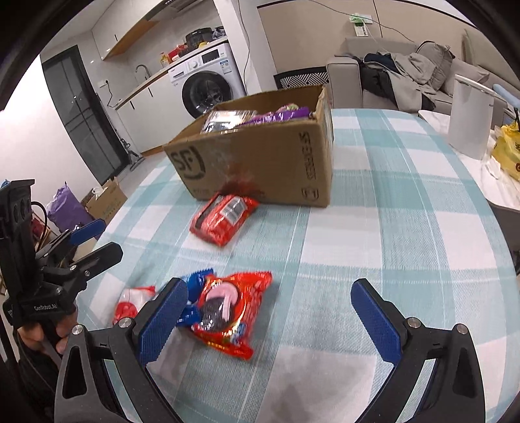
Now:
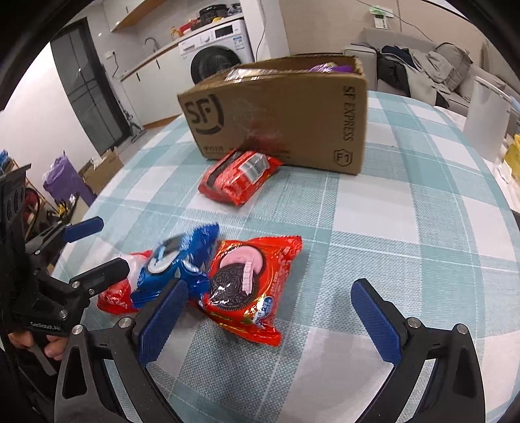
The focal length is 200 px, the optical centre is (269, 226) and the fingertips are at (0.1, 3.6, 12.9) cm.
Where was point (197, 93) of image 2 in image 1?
[179, 145]
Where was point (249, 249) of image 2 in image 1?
[228, 285]
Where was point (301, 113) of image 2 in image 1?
[267, 160]
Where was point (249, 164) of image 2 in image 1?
[228, 208]
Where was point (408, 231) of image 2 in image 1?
[373, 257]
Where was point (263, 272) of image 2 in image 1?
[237, 303]
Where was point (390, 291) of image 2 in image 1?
[352, 313]
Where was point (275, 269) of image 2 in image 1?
[247, 301]
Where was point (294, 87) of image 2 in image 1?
[258, 138]
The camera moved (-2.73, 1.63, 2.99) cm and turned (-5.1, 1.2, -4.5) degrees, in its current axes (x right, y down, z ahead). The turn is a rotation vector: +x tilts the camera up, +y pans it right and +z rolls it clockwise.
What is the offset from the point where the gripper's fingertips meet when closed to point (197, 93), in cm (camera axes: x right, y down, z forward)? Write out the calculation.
In image 1: (179, 145)
Lens distortion: too large to triangulate
Depth: about 16.5 cm
Right of the camera: about -7.6 cm
Down from the camera: about -13.9 cm
Offset = (right, down, depth) - fingertips = (-7.6, -13.9, 16.5) - (0.1, 3.6, 12.9) = (-7.7, -17.5, 3.6) cm
Between the fingers? no
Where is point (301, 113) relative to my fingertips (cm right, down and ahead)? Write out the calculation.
In image 1: (267, 160)
Lens distortion: too large to triangulate
Depth: about 14.9 cm
Right of the camera: about 2.7 cm
Down from the camera: about -9.6 cm
Offset = (right, down, depth) - fingertips = (2.7, -9.6, 14.9) - (0.1, 3.6, 12.9) = (2.6, -13.2, 2.0) cm
Between the fingers? no
